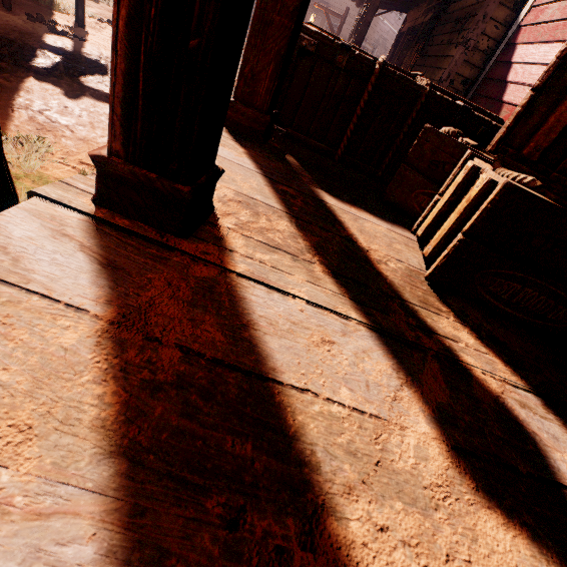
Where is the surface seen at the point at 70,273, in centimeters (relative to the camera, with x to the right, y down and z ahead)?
(-60, -2, 90)

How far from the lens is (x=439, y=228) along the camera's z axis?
195 centimetres

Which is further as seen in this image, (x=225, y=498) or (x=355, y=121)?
(x=355, y=121)

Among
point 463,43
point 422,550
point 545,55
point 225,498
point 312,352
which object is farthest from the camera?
point 463,43

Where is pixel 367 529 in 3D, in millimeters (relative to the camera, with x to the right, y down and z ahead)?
(180, 530, 672)

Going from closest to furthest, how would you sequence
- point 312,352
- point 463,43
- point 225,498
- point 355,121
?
point 225,498
point 312,352
point 355,121
point 463,43

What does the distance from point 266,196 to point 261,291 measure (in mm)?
835

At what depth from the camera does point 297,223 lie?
1710 mm

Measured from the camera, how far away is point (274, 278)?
1234mm

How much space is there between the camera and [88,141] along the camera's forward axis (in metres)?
3.64

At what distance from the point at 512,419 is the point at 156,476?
119 cm

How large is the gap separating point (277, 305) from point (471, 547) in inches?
32.0

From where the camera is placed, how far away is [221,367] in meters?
0.85

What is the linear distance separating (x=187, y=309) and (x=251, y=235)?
0.59 m

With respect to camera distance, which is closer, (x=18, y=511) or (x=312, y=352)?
(x=18, y=511)

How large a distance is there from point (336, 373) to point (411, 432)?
0.27 m

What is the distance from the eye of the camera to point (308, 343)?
1040 millimetres

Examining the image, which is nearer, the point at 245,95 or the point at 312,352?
the point at 312,352

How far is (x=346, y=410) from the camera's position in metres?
0.89

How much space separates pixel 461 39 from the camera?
20.1ft

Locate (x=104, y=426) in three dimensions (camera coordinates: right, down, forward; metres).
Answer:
(-0.36, 0.29, 0.64)

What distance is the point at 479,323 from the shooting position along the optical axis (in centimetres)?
163

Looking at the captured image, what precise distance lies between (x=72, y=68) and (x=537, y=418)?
283 inches
